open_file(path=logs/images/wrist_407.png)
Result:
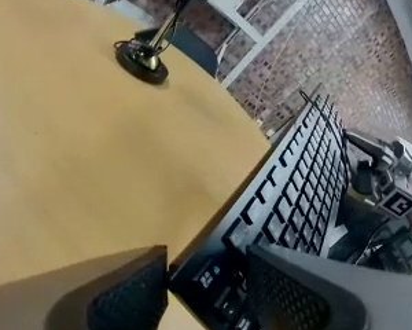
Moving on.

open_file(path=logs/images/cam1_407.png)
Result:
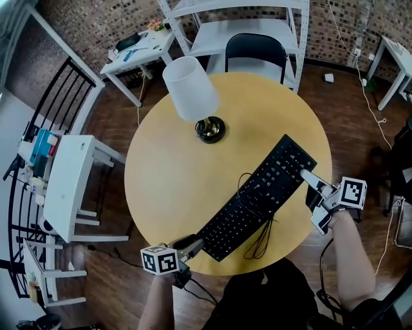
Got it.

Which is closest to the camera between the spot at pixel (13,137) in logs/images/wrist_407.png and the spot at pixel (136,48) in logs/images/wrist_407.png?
the spot at pixel (13,137) in logs/images/wrist_407.png
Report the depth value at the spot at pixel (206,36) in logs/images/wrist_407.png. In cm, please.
~163.2 cm
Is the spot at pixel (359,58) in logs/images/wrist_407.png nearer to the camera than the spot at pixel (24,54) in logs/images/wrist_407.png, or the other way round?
the spot at pixel (24,54) in logs/images/wrist_407.png
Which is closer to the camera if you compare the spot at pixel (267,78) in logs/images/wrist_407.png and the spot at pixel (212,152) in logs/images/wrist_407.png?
the spot at pixel (212,152) in logs/images/wrist_407.png
